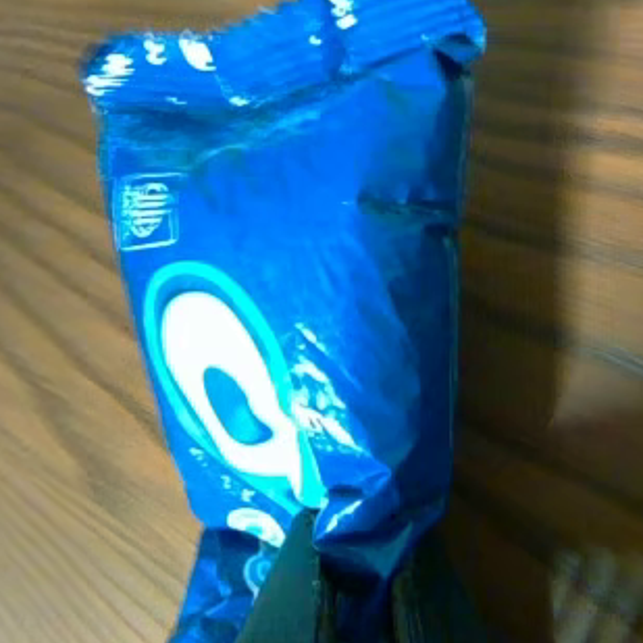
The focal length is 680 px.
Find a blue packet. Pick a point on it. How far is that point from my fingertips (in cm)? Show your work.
Where the fingertips would meet: at (346, 567), depth ~ 9.5 cm
Blue packet: at (286, 121), depth ~ 7.8 cm
Forward = object depth - fingertip depth = 7.8 - 9.5 = -1.7 cm
Right of the fingertips ~ -0.7 cm
Down from the fingertips ~ -5.8 cm
Distance = sqrt(forward**2 + right**2 + down**2) = sqrt((-1.7)**2 + (-0.7)**2 + (-5.8)**2) = 6.1 cm
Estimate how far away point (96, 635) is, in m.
0.144
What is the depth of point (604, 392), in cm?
8.4
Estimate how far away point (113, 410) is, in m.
0.147
